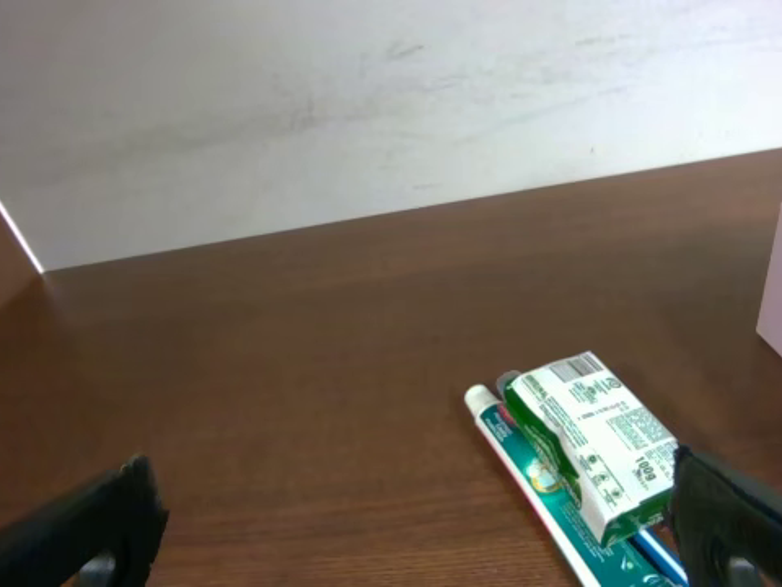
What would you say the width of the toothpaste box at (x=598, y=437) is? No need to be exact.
5 centimeters, roughly.
